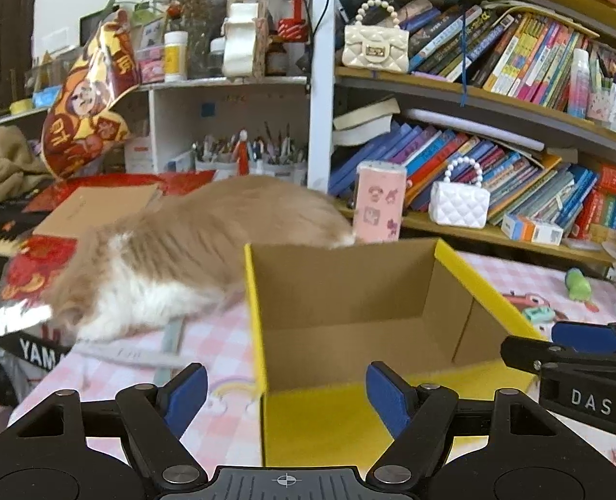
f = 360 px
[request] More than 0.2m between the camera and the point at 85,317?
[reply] yes
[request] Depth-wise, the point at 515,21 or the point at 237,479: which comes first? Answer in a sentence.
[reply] The point at 237,479 is nearer.
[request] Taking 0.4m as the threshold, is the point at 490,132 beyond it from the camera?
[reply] yes
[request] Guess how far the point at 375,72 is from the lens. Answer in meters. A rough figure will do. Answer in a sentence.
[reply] The point at 375,72 sits about 0.60m away.
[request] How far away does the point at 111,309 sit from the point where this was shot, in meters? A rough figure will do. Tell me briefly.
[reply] 0.39m.
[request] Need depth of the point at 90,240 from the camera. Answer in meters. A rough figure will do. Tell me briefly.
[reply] About 0.42m from the camera.
